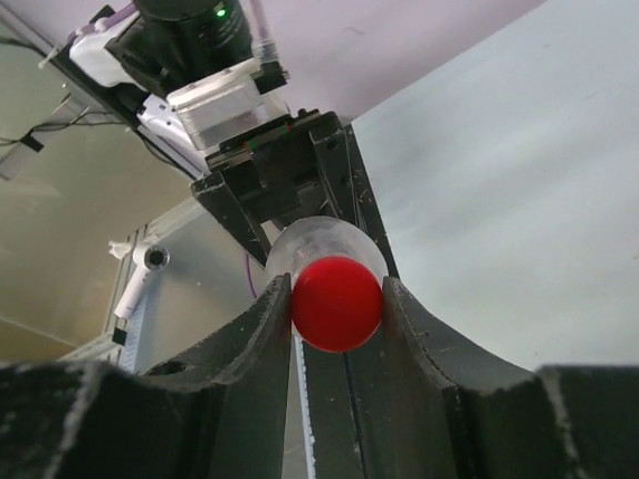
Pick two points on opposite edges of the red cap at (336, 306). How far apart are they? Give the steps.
Real span ≈ 3.2 cm
Endpoints: (336, 257), (336, 352)
Span in the image = 352 - 257 = 95 px
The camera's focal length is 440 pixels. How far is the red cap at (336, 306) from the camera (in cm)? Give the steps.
Depth = focal length · real span / span in the image = 440 · 3.2 / 95 = 14.8 cm
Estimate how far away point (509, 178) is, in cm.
55.4
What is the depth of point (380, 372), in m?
0.497
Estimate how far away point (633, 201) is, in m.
0.453
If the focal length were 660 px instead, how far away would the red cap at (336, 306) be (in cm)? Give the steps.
Depth = focal length · real span / span in the image = 660 · 3.2 / 95 = 22.2 cm
